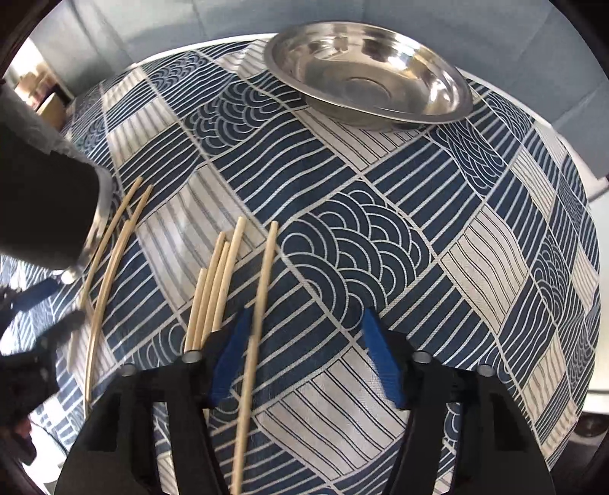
What's the distance from my viewpoint to the patterned tablecloth at 381,244?
A: 0.13 metres
B: 0.20 metres
C: 0.09 metres
A
Compute the depth of the steel bowl at 365,69 in camera coordinates.
A: 0.17 metres
B: 1.43 metres
C: 0.70 metres
D: 0.35 metres
A
how far apart the steel bowl at 365,69 and the patterned tablecloth at 381,244
A: 0.76 metres
B: 0.37 metres
C: 0.18 metres
C
Camera-to-pixel 270,195 range?
A: 0.07 metres
B: 0.02 metres
C: 0.04 metres
D: 0.14 metres
D
Taking 0.07 metres as the threshold, is pixel 251,174 beyond it from the camera?
A: Yes
B: No
A
In this picture, how far from the camera is pixel 120,293?
A: 0.93 metres
B: 0.25 metres
C: 0.48 metres
D: 0.13 metres
D
